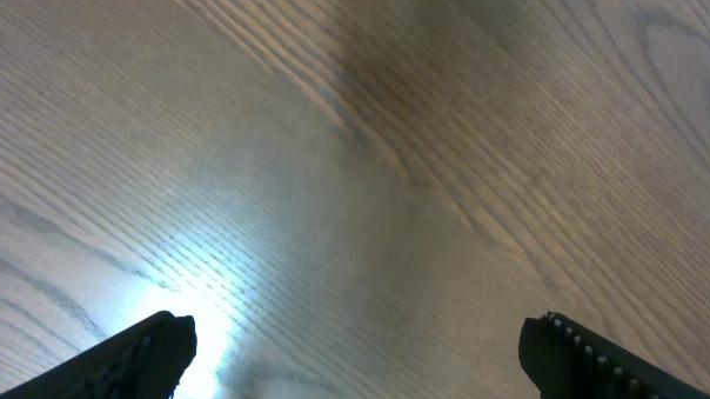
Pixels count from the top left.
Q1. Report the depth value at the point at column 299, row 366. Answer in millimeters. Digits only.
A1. 323

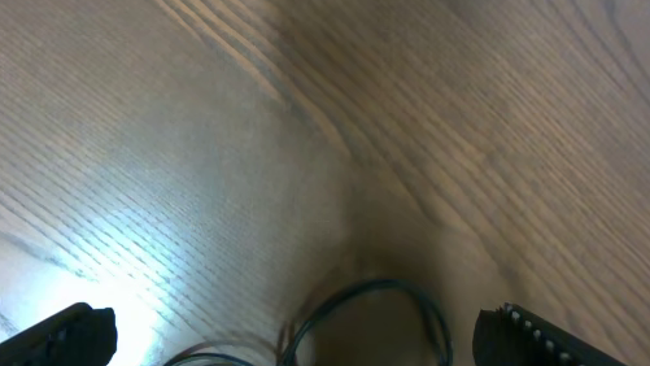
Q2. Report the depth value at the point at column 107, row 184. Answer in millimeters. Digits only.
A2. 289

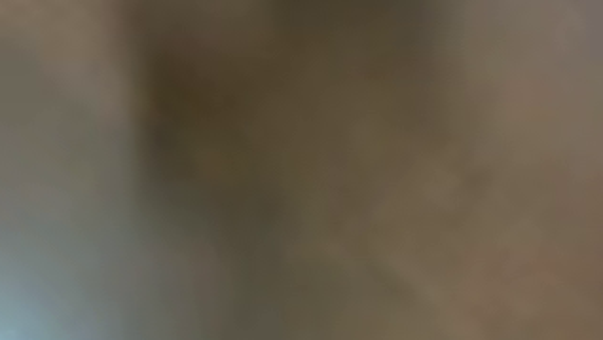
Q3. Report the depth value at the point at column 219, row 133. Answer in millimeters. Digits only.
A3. 290

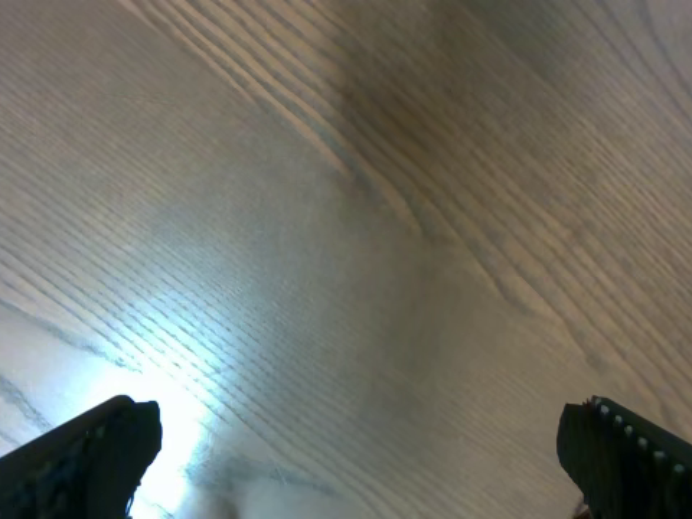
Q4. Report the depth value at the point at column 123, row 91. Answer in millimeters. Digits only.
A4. 294

